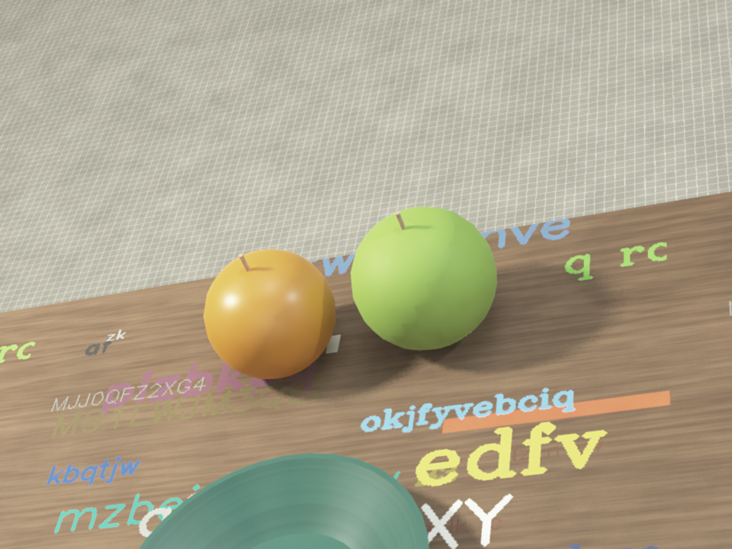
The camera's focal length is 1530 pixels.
How far does the point at column 298, row 528 lie from the point of view of this shot?
Options: 138.0cm | 70.2cm
70.2cm

Work out how far the point at column 420, row 480 is from the camera's viewpoint.
Options: 40.6cm | 70.7cm
70.7cm

Is the point at column 158, row 258 further back in the scene than the point at column 167, row 529?
Options: Yes | No
Yes

Can you tell how far the point at column 372, row 240 is from the camera?
Options: 25.0cm | 128.8cm | 43.2cm | 74.6cm
74.6cm

